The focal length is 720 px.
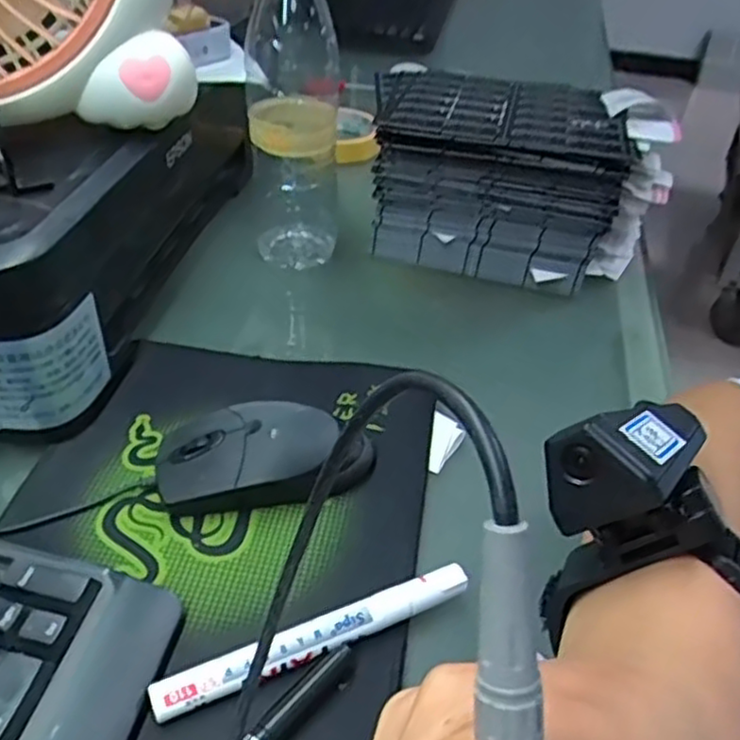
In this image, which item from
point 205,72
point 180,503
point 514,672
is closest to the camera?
point 514,672

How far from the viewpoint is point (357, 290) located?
0.59 m

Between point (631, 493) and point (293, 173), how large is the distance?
37.2 centimetres

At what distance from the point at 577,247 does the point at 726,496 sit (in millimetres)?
245

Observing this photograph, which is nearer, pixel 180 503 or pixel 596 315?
pixel 180 503

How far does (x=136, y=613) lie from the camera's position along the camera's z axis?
306 millimetres

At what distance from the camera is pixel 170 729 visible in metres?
0.29

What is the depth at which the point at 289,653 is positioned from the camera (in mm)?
302

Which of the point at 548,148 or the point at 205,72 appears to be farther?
the point at 205,72

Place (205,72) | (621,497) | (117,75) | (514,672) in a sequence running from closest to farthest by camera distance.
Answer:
1. (514,672)
2. (621,497)
3. (117,75)
4. (205,72)

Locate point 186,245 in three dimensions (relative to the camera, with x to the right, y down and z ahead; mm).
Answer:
(-143, -96, 559)

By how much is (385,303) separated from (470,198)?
110 mm

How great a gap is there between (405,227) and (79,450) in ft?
0.97

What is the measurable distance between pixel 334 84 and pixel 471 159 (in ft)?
0.35

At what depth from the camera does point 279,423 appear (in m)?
0.37

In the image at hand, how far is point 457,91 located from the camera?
560mm

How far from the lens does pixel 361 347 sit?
601mm

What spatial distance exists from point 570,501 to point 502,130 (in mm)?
356

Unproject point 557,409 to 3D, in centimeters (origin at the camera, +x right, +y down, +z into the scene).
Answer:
(14.0, 2.9, 53.6)

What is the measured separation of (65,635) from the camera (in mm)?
290

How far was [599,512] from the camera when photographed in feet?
0.69

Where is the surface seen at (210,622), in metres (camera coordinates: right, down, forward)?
(-0.071, 0.113, 0.321)

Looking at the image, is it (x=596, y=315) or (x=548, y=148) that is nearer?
(x=548, y=148)
